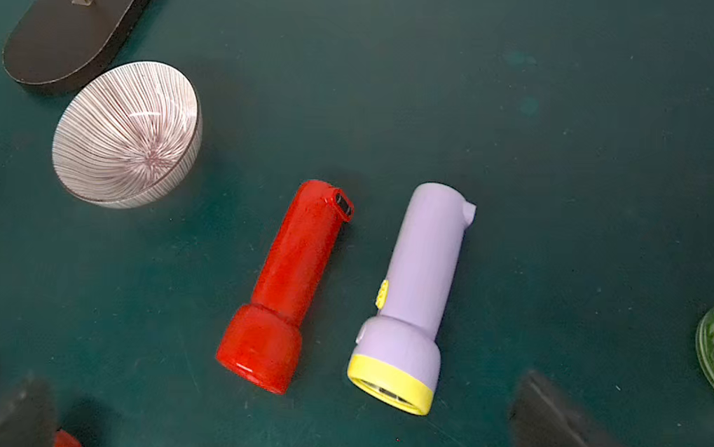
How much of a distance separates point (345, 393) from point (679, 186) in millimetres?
249

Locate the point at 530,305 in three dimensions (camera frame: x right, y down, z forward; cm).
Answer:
(10.1, 4.3, 32.4)

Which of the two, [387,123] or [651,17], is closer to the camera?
[387,123]

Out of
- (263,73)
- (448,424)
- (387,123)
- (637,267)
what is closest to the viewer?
(448,424)

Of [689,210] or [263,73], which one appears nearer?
[689,210]

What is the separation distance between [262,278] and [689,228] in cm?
26.6

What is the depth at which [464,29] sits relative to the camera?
411 mm

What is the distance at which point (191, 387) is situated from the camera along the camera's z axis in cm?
30.7

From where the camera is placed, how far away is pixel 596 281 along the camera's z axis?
0.33m

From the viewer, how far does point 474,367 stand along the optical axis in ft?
1.02

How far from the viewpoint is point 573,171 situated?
357 mm

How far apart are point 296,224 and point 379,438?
0.399 ft

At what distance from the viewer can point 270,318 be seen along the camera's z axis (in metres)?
0.28

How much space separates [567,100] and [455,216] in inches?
5.69

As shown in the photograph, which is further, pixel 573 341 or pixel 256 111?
pixel 256 111

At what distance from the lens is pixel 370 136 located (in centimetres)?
37.3

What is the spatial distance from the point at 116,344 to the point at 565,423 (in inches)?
12.07

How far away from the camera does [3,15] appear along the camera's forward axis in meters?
0.45

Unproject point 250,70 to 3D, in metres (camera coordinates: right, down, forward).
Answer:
(-0.096, -0.129, 0.405)

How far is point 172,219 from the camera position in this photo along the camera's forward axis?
13.83 inches

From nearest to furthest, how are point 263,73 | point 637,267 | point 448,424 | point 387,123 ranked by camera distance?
point 448,424, point 637,267, point 387,123, point 263,73

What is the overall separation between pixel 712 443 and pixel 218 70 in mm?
395

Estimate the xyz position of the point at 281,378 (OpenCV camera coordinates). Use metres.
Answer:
(-0.045, 0.079, 0.281)
